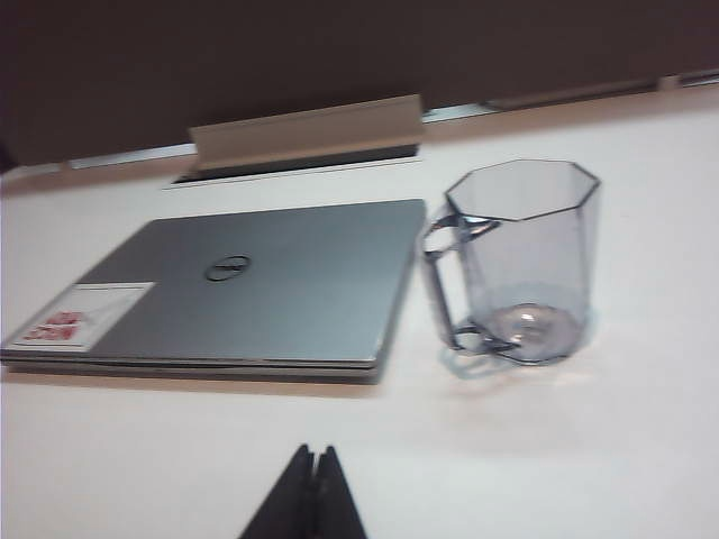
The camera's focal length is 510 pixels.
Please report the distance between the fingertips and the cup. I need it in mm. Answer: 204
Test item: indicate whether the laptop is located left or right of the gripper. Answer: left
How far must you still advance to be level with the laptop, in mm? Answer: 292
